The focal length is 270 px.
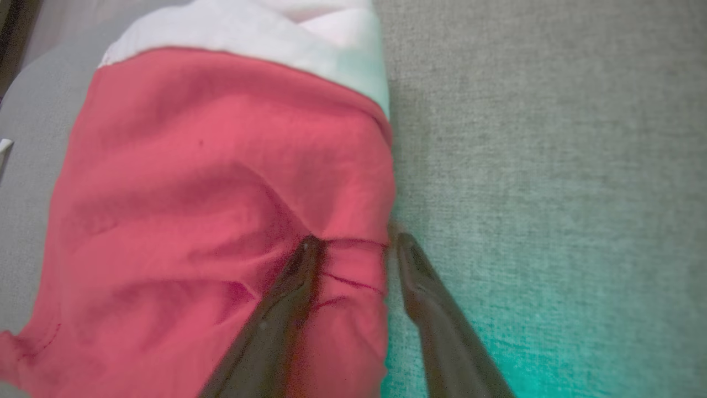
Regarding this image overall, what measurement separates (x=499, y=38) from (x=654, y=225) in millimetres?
75

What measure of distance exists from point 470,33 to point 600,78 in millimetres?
45

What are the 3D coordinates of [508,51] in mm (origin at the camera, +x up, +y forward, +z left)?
(58, 91, -53)

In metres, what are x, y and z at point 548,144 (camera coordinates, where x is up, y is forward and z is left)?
(0.023, 0.080, -0.058)

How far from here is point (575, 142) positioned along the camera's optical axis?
7.7 centimetres

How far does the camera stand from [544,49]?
8.7 cm

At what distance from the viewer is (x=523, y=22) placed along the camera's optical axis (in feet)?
0.302

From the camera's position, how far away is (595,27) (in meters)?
0.083

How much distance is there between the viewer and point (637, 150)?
7.2 cm

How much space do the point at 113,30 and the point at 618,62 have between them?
343mm

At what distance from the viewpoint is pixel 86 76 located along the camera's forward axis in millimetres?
219

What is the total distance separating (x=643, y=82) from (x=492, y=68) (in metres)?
0.043

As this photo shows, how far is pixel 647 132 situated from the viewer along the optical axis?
7.2 centimetres

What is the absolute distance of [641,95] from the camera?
0.074m

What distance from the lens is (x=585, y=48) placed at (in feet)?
0.271

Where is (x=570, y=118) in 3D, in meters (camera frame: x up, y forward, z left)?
(0.031, 0.079, -0.065)
